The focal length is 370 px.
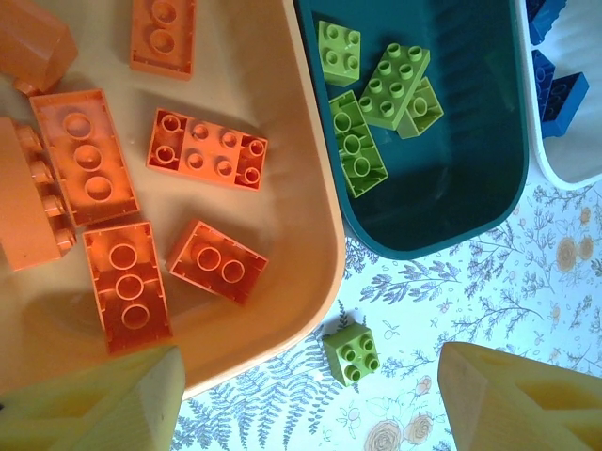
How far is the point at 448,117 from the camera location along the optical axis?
0.298 metres

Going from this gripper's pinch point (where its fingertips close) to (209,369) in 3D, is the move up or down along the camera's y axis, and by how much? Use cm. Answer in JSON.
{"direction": "down", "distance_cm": 3.2}

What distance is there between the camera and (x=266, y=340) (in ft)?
0.602

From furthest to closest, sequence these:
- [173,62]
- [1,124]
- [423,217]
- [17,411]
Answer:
[423,217] > [173,62] > [1,124] > [17,411]

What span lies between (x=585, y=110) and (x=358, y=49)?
0.882 ft

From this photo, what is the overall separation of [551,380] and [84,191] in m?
0.200

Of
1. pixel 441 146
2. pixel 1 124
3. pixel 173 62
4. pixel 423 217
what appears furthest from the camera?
pixel 441 146

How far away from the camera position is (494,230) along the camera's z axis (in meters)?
0.348

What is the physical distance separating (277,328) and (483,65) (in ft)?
0.781

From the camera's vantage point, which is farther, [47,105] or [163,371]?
[47,105]

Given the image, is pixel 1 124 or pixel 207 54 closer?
pixel 1 124

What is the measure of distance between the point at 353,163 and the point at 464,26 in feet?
0.463

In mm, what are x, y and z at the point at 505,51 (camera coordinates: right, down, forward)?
(140, -122, 253)

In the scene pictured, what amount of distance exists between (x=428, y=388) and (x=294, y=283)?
0.623 feet

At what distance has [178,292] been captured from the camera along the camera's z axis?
8.43 inches

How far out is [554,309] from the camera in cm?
40.1

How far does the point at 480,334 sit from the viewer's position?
347 millimetres

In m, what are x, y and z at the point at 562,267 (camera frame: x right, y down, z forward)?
(0.287, 0.046, 0.404)

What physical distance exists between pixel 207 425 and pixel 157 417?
17.8 centimetres

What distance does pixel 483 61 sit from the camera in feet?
0.876

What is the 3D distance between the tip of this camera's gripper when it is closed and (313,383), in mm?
190

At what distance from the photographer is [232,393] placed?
0.782 feet

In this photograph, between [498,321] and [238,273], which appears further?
[498,321]

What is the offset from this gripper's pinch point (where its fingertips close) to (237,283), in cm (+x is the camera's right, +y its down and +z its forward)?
(-4.0, -0.1, 11.8)

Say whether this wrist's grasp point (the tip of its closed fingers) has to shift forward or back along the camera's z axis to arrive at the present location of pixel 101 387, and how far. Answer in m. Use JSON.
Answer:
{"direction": "back", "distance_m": 0.023}

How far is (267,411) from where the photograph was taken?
250 mm

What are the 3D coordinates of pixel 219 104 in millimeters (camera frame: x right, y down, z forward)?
(-51, -73, 220)
